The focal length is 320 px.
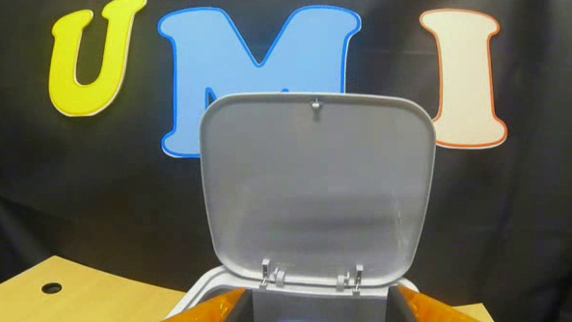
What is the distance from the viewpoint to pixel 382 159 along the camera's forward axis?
0.24m

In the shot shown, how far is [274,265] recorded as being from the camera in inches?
11.59

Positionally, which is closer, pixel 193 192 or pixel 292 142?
pixel 292 142

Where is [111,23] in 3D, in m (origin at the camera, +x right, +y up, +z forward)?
(-0.390, 0.335, 0.525)

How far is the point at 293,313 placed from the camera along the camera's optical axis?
0.929 ft

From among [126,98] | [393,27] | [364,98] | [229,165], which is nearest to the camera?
[364,98]

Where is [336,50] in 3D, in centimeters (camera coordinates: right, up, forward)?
(8.1, 21.1, 48.2)

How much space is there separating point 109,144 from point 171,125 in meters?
0.16

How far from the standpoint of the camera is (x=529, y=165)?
1.517 feet

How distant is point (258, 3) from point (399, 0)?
0.832ft

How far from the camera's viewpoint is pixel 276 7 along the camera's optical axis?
0.49 metres

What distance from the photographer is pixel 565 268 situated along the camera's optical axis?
463 mm

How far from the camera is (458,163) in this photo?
1.596 feet

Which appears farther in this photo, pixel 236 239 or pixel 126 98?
pixel 126 98

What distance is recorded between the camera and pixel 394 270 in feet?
0.93

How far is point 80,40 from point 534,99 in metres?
0.98

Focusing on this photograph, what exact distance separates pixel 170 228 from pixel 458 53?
66.6cm

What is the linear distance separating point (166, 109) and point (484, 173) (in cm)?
60.7

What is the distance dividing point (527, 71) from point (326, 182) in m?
0.51

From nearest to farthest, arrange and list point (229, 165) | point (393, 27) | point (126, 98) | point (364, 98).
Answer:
point (364, 98)
point (229, 165)
point (393, 27)
point (126, 98)

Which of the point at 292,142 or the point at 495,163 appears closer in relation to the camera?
the point at 292,142

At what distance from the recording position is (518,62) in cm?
43.3

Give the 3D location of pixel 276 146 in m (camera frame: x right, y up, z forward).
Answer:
(-0.008, 0.014, 0.247)
